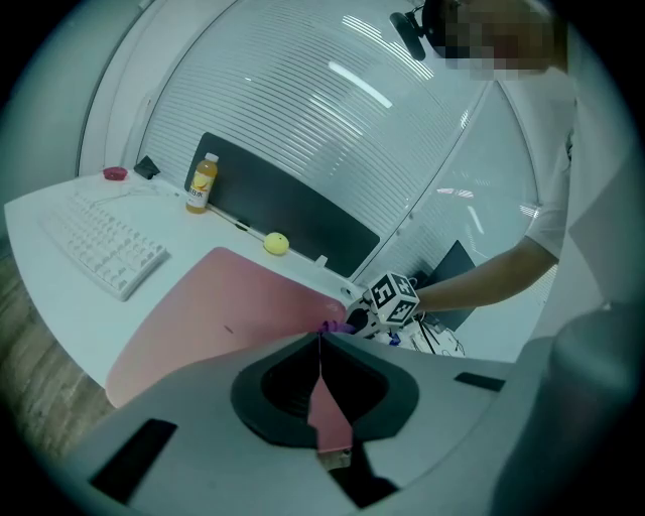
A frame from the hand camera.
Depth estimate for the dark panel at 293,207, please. 20.7 inches
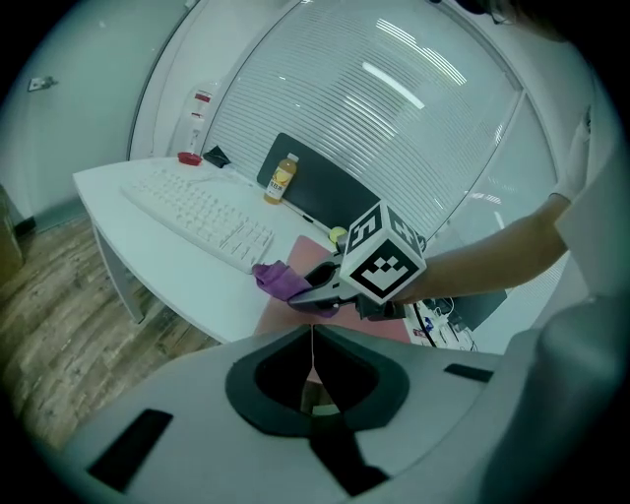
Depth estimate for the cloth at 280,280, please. 8.6 inches
